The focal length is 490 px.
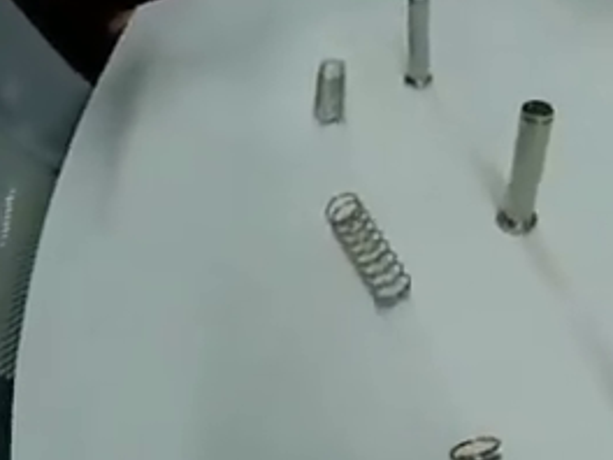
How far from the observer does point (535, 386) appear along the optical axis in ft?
0.459

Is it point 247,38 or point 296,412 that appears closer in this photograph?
point 296,412

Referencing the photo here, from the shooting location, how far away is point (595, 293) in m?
0.159

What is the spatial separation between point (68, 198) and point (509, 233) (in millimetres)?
247

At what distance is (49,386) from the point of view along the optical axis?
7.26 inches

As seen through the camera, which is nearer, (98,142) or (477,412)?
(477,412)

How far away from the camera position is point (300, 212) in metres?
0.219

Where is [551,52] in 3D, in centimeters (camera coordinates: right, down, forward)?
(15.8, -13.2, 29.8)

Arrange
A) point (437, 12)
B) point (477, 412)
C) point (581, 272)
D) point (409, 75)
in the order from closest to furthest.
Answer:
point (477, 412)
point (581, 272)
point (409, 75)
point (437, 12)

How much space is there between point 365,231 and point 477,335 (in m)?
0.065

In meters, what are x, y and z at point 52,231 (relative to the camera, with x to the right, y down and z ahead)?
(-0.149, -0.007, 0.258)

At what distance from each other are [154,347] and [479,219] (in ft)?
0.466

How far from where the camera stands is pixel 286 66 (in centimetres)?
32.7

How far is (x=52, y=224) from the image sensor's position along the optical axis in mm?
263

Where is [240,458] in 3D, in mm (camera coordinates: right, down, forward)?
(-25, 71, 146)

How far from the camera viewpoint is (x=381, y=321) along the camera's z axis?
0.171 meters

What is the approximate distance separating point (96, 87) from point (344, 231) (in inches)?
11.95

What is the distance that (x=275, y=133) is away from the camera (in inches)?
10.53

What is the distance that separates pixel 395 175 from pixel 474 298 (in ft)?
0.253

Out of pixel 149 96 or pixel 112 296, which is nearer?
pixel 112 296

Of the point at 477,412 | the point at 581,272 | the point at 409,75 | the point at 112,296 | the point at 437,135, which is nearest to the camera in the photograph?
the point at 477,412

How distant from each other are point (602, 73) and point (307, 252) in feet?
0.765

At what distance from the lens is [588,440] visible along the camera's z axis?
123mm
